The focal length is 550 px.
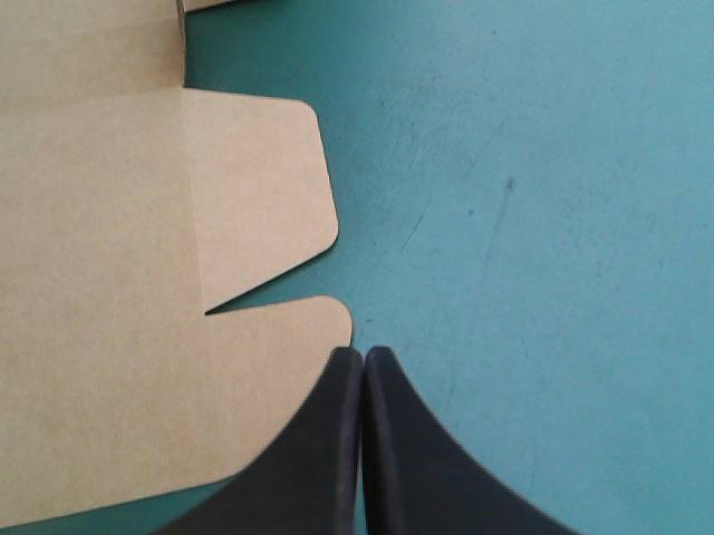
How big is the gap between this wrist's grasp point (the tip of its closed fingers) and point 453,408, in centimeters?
23.7

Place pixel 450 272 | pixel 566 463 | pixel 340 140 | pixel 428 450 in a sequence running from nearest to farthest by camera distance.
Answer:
pixel 428 450
pixel 566 463
pixel 450 272
pixel 340 140

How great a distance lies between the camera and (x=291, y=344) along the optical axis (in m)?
0.359

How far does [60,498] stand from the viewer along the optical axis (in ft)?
1.074

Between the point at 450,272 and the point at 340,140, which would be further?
the point at 340,140

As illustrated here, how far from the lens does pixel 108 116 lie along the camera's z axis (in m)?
0.444

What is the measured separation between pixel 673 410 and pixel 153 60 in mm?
460

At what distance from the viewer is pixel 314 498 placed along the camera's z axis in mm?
66

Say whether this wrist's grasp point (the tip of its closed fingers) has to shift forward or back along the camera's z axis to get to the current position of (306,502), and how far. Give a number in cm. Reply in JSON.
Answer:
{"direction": "back", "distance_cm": 5.7}

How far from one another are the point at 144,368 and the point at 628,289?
320mm

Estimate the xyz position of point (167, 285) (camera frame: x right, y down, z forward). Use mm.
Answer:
(-129, 30, 380)

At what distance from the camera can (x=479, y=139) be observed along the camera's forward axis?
421mm

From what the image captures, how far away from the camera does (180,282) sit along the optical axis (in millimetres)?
380

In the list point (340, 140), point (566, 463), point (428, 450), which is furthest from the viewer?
point (340, 140)

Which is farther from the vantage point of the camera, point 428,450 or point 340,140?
point 340,140

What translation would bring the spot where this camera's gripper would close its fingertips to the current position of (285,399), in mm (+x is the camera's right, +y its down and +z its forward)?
(-45, 67, 223)

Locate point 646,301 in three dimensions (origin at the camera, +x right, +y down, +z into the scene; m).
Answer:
(0.189, 0.039, 0.362)

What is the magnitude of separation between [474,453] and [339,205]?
18.8 centimetres

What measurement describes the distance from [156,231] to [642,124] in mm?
369

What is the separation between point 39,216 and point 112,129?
0.282ft

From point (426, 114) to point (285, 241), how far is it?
152mm

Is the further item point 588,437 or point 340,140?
point 340,140

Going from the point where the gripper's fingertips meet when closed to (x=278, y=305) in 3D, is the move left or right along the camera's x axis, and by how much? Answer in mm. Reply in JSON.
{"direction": "left", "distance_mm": 53}

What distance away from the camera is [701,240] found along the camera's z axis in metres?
0.379

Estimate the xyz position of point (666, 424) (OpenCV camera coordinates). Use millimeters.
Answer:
(185, 109, 331)

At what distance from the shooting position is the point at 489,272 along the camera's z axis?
0.376 m

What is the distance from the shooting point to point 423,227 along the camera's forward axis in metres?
0.392
